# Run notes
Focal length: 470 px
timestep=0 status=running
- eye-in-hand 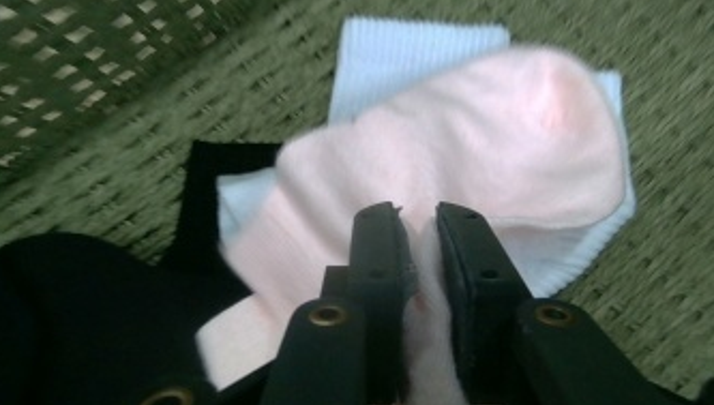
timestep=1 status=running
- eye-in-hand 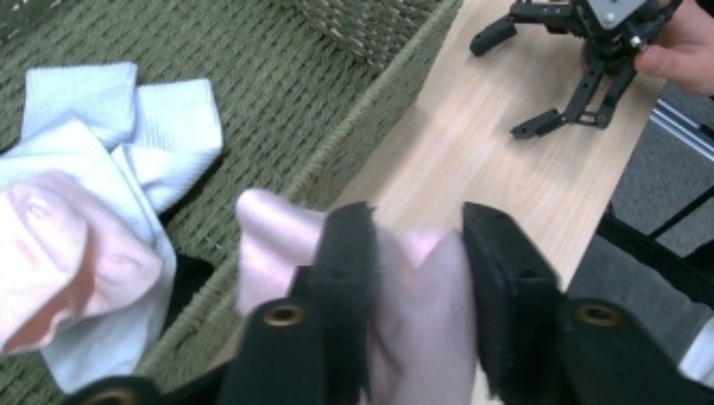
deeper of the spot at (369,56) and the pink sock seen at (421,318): the spot at (369,56)
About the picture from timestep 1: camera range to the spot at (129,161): 0.291 metres
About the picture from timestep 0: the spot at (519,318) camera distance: 0.070 metres
